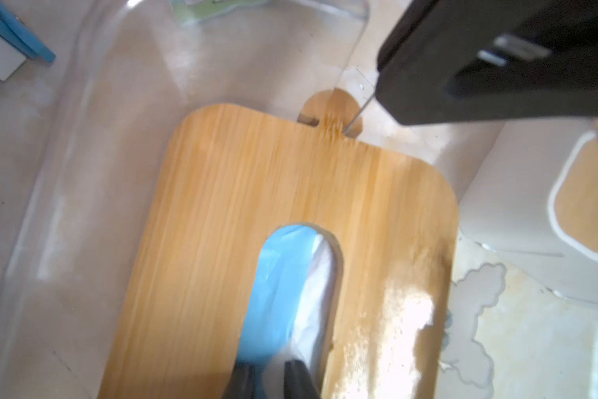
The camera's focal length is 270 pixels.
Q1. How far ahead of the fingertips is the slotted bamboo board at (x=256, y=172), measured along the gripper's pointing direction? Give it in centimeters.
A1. roughly 3.2 centimeters

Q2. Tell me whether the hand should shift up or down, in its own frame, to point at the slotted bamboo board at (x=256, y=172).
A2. up

